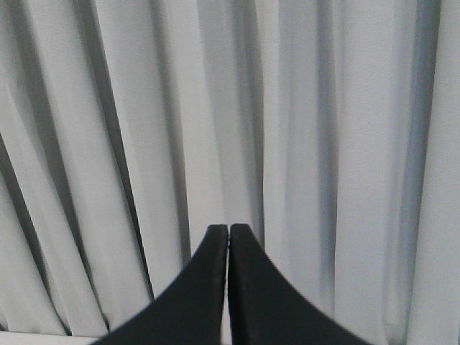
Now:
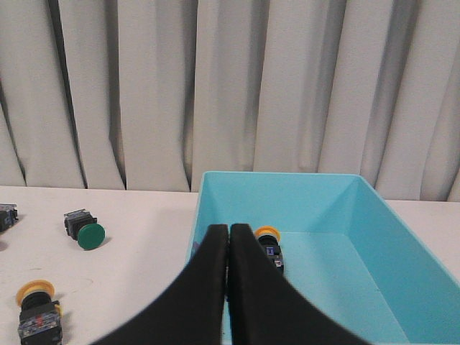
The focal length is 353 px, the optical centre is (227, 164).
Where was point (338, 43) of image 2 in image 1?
[418, 207]
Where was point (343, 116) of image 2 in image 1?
[433, 282]
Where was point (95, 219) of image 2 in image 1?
out of view
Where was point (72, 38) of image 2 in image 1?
[147, 224]
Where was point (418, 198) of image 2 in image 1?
out of view
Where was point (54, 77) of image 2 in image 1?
[132, 252]
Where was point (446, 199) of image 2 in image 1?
out of view
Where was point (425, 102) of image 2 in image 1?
out of view
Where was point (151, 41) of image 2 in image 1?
[220, 222]
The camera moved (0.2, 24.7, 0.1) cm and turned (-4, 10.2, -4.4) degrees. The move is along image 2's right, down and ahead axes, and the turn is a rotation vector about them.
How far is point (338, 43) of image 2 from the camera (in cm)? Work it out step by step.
In image 1: (418, 207)
Lens distortion: small
Without the rotation = (418, 207) rotated by (4, -10.2, 4.4) degrees = (340, 191)
Disparity in y = 191 − 43 = 148 px
Pixels from centre = 191 − 164 = 27 px
Depth = (focal length × move down − pixels from centre × move ahead) ÷ disparity = (353 × 24.7 − 27 × 0.1) ÷ 148 = (8719.1 − 2.7) ÷ 148 = 8716.4 ÷ 148 = 58.9 cm
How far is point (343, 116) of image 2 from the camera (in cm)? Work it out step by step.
In image 1: (433, 282)
Lens distortion: small
Without the rotation = (433, 282) rotated by (4, -10.2, 4.4) degrees = (345, 259)
Disparity in y = 259 − 116 = 143 px
Pixels from centre = 259 − 164 = 95 px
Depth = (focal length × move down − pixels from centre × move ahead) ÷ disparity = (353 × 24.7 − 95 × 0.1) ÷ 143 = (8719.1 − 9.5) ÷ 143 = 8709.6 ÷ 143 = 60.9 cm
